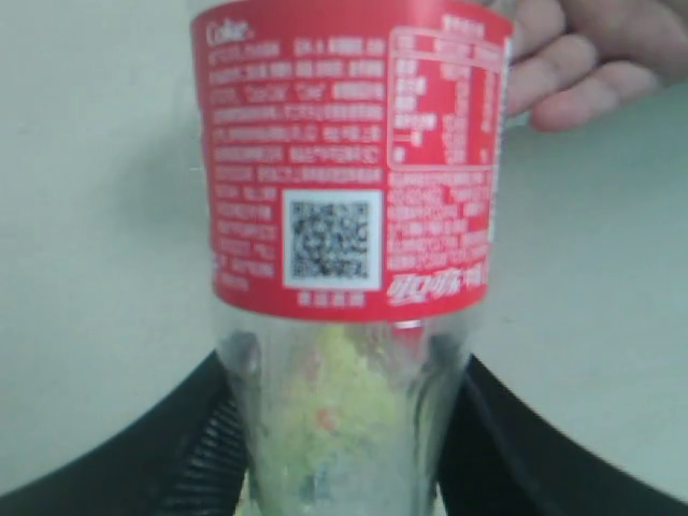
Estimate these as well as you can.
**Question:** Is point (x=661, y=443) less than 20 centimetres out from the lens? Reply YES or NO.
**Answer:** NO

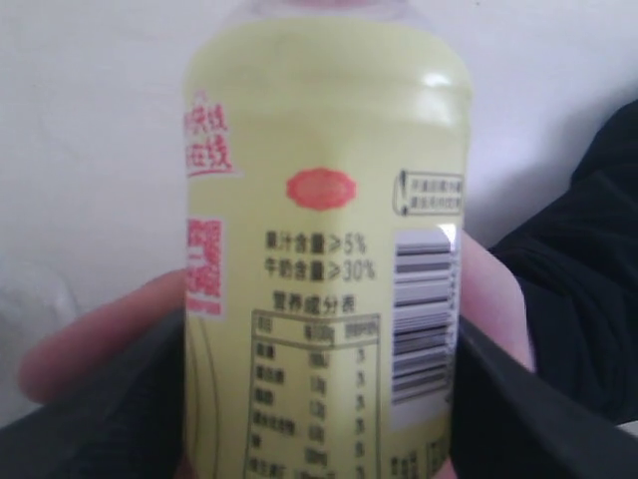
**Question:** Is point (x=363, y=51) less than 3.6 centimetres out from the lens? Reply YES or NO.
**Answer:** NO

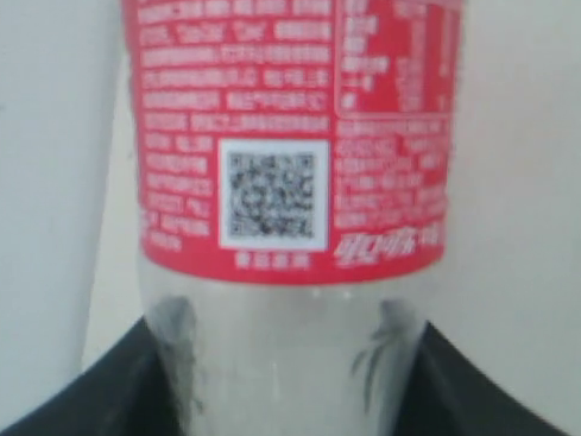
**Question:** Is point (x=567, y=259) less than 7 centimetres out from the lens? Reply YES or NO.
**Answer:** NO

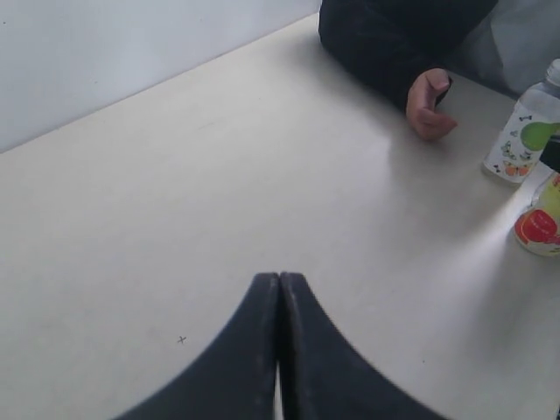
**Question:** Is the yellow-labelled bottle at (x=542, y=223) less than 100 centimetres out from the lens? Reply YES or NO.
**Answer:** YES

